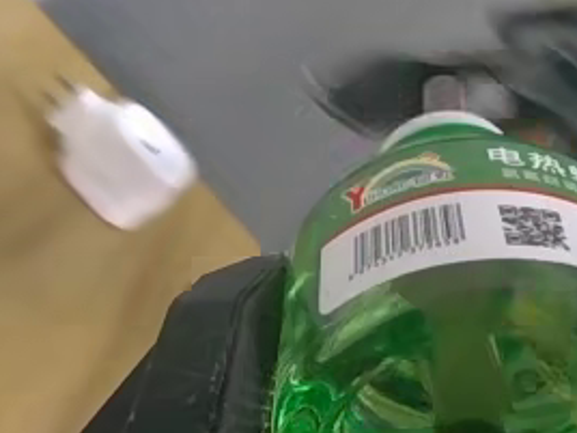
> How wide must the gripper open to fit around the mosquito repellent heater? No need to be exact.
3 inches.
